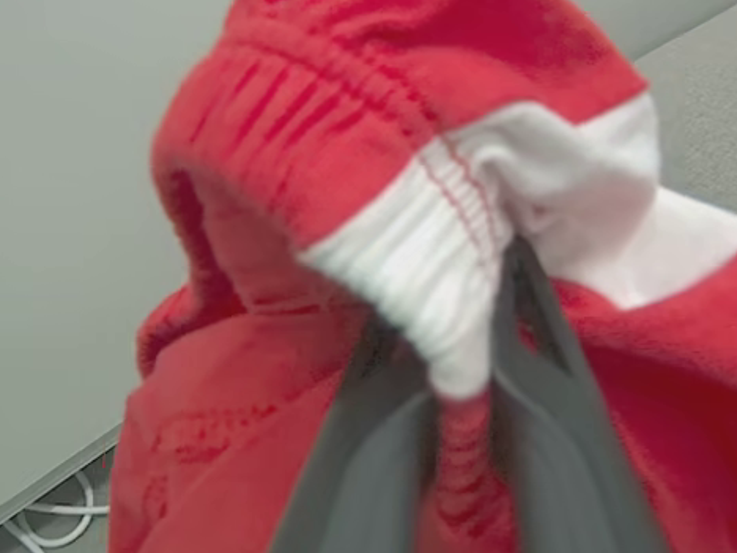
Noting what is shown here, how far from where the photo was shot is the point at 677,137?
50.8 cm

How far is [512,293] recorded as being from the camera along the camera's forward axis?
0.278 feet

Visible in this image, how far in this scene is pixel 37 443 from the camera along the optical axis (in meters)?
0.702

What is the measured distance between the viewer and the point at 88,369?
27.58 inches

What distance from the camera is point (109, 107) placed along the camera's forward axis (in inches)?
23.26

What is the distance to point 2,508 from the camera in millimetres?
713

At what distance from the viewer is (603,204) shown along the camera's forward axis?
0.088 meters

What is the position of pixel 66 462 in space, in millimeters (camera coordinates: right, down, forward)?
(-263, 162, 737)

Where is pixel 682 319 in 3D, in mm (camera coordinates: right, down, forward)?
(37, 5, 88)

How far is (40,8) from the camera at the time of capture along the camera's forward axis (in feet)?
1.721

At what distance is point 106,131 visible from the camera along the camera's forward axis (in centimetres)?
59.9

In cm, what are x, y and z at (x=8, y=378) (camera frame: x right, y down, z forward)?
(-27.9, 7.8, 65.2)
